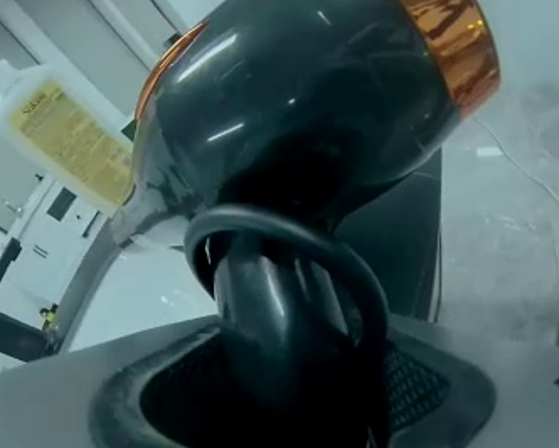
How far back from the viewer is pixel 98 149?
0.881 feet

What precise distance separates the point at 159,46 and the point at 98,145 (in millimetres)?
3954

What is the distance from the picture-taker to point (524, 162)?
0.72 meters

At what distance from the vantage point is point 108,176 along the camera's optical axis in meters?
0.28

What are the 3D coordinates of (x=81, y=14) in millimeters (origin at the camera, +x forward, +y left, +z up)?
(2003, 2455, 2406)

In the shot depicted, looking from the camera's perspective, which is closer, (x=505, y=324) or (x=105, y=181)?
(x=105, y=181)

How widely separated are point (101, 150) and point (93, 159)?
0.59 inches

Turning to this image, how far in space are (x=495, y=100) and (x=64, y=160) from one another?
5.095ft

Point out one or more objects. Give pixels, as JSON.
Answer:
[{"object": "copper band", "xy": [438, 19]}]

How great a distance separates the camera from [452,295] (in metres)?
0.71

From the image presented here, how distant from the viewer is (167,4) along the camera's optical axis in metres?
2.71

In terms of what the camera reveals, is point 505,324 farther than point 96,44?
No

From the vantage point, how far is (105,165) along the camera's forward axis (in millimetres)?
279

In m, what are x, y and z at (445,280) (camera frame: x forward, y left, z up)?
(0.745, -0.539, -0.200)

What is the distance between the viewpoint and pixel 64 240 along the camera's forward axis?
1.90 metres

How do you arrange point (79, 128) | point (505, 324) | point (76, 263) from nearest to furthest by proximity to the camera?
1. point (79, 128)
2. point (505, 324)
3. point (76, 263)

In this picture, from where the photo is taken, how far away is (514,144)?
0.77 meters

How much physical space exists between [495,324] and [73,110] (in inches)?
40.62
